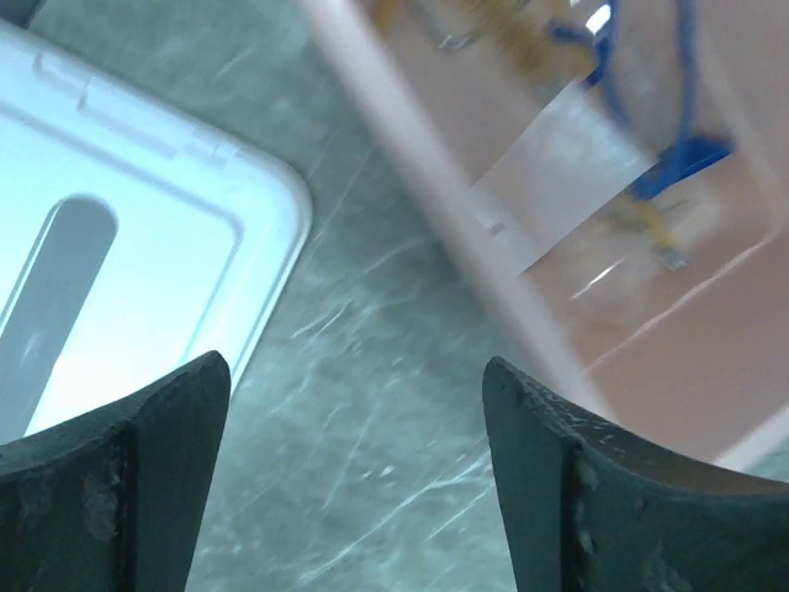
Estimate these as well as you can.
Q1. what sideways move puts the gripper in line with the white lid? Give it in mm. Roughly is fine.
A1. left 154

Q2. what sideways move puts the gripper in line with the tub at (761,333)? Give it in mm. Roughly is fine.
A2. right 188

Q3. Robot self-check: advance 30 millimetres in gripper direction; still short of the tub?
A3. yes

